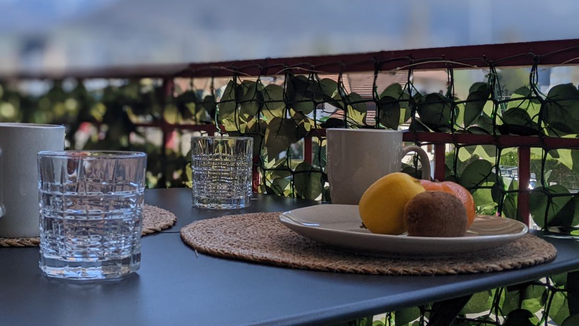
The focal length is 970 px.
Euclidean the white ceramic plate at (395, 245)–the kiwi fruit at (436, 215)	2.1 inches.
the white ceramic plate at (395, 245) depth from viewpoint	34.0 inches.
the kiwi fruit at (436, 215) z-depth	34.9 inches.
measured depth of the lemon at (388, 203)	36.3 inches.
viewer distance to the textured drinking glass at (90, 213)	32.4 inches.
